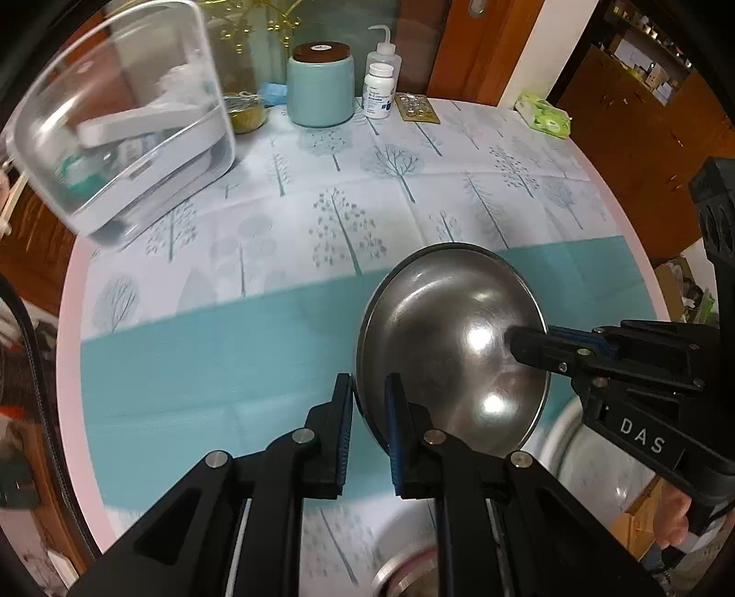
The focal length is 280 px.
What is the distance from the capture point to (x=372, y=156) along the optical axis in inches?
14.70

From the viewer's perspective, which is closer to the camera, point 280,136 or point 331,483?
point 331,483

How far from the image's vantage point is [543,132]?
1.595 ft

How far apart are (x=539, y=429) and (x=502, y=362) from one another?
0.692 ft

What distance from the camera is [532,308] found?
13.6 centimetres

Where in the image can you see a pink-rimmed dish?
(404, 574)

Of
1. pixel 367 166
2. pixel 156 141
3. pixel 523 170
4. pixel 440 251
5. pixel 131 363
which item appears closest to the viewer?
pixel 440 251

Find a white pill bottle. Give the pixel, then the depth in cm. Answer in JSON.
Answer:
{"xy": [378, 91], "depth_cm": 35.5}

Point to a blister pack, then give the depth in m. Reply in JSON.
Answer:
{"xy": [418, 108], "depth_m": 0.427}

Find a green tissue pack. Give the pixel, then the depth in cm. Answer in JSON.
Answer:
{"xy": [545, 115], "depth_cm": 45.1}

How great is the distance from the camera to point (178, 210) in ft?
1.036

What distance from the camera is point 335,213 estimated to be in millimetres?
332

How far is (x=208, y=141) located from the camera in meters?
0.261

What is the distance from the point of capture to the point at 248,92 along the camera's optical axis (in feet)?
1.235

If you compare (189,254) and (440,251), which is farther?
(189,254)

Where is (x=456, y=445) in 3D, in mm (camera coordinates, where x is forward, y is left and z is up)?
(73, -26, -39)

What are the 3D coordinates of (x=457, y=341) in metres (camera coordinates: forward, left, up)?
(0.145, -0.049, -0.016)

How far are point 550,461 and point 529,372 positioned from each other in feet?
0.686

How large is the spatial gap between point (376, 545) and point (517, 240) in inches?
16.46

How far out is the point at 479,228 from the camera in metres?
0.348

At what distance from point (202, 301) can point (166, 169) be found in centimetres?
17.0

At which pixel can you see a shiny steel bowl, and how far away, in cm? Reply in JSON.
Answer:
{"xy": [453, 340], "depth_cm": 14.4}

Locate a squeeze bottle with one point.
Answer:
(385,53)
